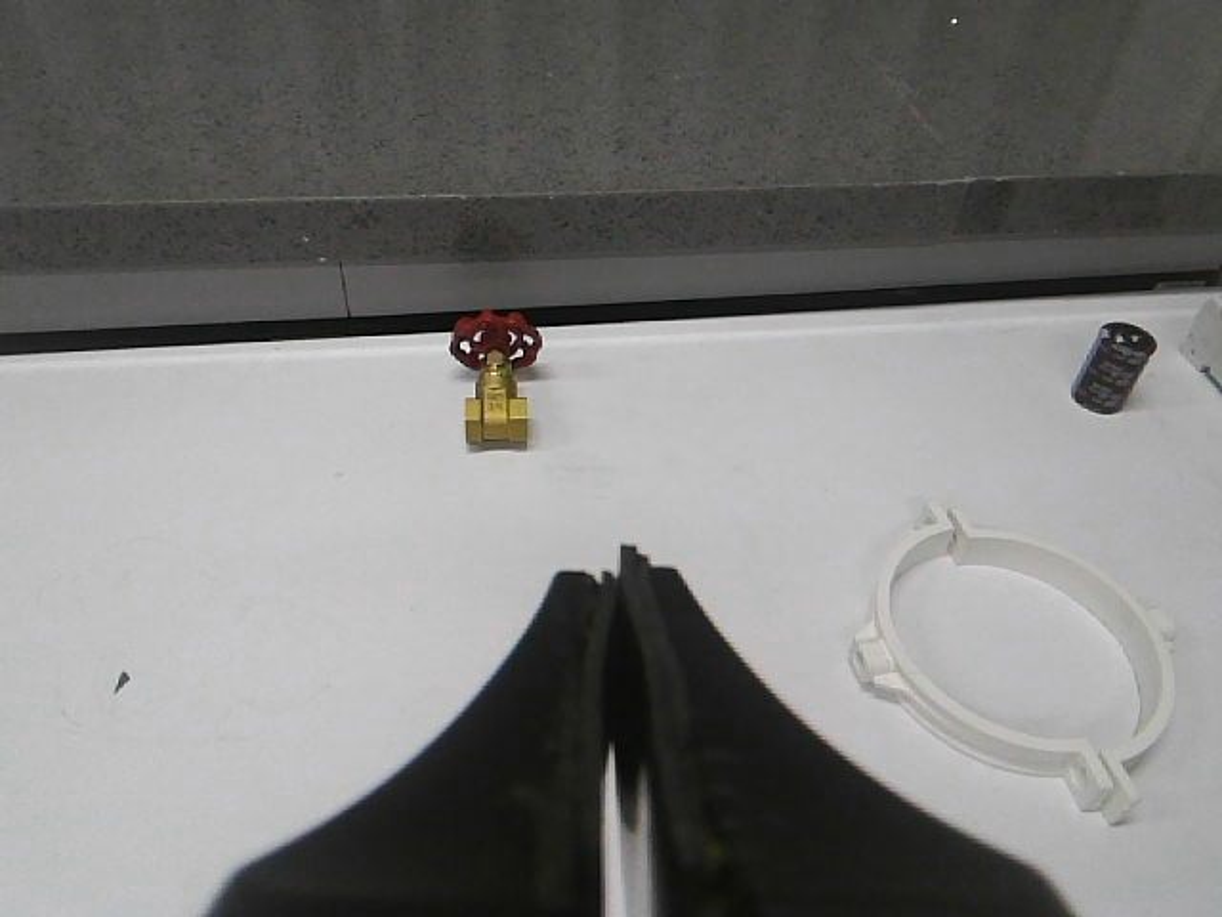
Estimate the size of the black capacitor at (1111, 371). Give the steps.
Actual size: about 5.2 cm
Opposite edges: (1093, 409), (1135, 325)
Apparent size = sqrt((1135 - 1093)^2 + (409 - 325)^2) = 94 px
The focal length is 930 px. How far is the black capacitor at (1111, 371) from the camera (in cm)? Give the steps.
Distance from the camera = focal length * actual size / apparent size = 930 * 5.2 / 94 = 51.4 cm
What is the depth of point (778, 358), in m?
0.58
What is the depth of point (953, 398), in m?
0.55
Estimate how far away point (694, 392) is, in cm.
55.0
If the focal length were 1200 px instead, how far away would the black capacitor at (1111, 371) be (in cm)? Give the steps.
Distance from the camera = focal length * actual size / apparent size = 1200 * 5.2 / 94 = 66.4 cm
